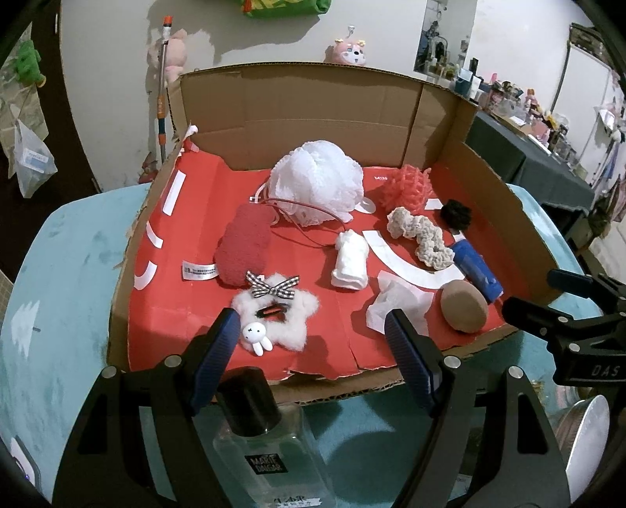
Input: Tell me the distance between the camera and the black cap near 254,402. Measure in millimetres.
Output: 79
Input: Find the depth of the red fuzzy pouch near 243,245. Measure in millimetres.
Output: 182
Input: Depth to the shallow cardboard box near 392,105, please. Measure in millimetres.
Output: 246
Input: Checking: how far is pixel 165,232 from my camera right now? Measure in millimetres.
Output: 176
